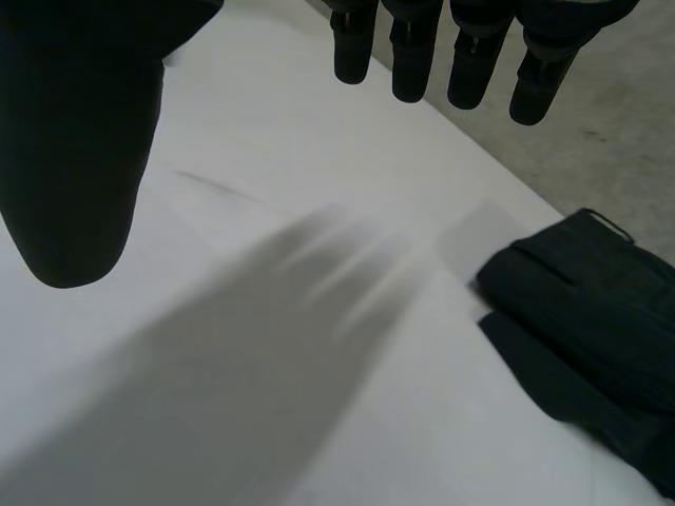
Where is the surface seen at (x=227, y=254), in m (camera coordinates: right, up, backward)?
(-0.056, -0.003, -0.220)

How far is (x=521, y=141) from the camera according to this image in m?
0.624

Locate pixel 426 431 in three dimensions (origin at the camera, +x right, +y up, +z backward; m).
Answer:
(0.047, -0.092, -0.208)

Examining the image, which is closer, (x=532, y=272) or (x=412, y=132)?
(x=532, y=272)

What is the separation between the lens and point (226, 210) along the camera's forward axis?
24.3 cm

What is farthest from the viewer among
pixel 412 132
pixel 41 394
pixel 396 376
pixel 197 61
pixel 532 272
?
pixel 412 132

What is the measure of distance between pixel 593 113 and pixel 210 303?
595 mm

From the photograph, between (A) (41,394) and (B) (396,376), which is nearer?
(A) (41,394)

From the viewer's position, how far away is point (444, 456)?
203 millimetres

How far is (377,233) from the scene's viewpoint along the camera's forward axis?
12.26 inches

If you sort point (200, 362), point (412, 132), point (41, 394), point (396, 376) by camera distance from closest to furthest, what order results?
point (41, 394) < point (200, 362) < point (396, 376) < point (412, 132)

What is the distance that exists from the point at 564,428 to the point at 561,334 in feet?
0.197

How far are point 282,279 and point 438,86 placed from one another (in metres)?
0.542

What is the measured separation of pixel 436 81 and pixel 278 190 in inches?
18.59

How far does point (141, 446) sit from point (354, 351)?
0.112 metres

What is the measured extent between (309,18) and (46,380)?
65.2 cm

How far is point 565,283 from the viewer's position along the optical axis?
0.941 feet

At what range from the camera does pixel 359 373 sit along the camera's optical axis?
211mm

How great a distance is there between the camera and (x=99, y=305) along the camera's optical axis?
0.166 meters

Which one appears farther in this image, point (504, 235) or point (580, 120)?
point (580, 120)

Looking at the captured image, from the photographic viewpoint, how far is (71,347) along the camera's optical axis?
0.490 ft

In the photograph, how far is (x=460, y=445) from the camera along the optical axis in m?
0.213

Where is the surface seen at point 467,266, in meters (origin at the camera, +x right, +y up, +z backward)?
(0.112, -0.014, -0.348)
